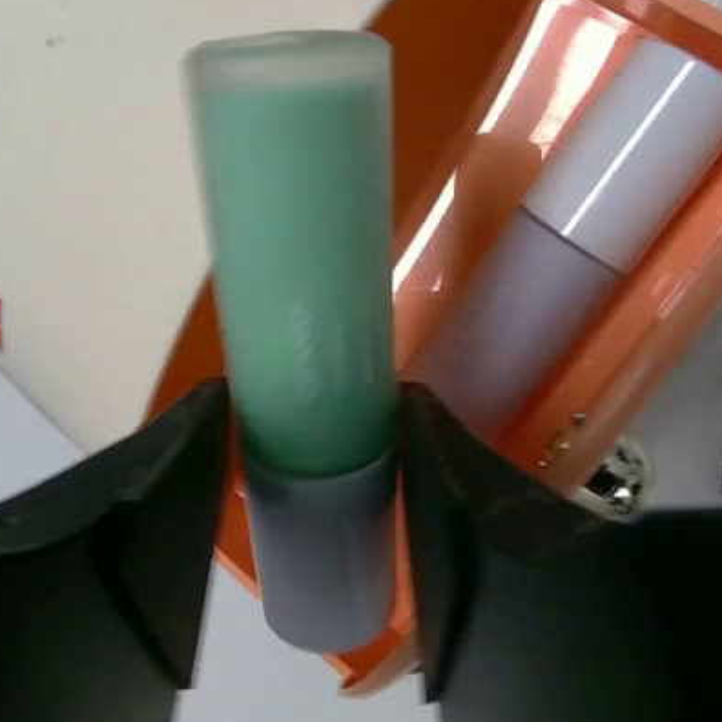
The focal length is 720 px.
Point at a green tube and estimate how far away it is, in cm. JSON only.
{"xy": [292, 108], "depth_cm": 9.8}
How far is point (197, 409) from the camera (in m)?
0.123
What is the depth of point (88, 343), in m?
0.168
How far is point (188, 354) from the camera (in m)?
0.160
